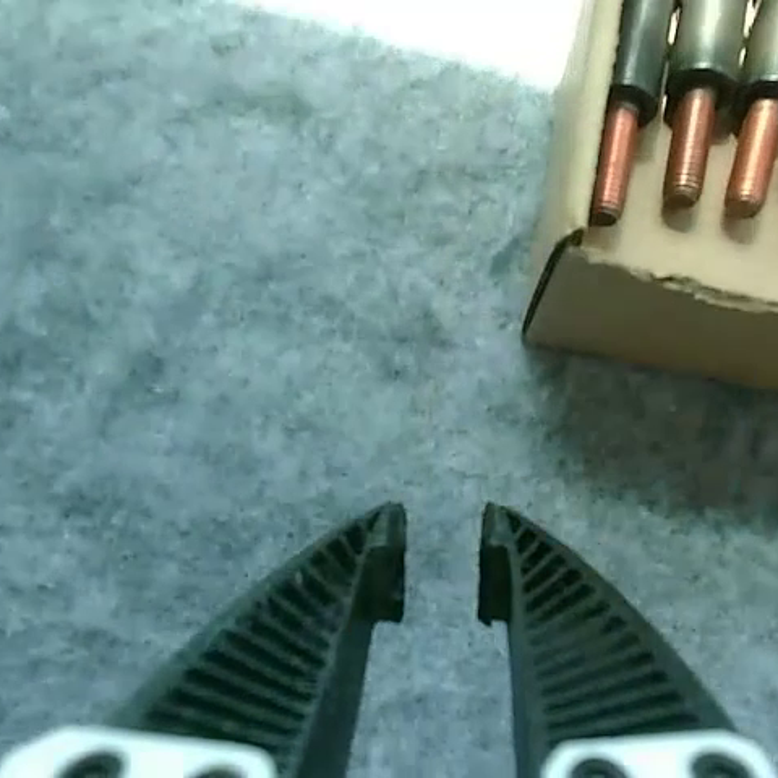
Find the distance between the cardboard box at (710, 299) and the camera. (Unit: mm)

approx. 129 millimetres

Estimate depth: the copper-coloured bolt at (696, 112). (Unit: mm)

approx. 182 millimetres

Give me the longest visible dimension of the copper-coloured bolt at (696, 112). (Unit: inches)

approx. 1.2 inches

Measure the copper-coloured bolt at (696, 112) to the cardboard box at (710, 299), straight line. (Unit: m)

approx. 0.076 metres

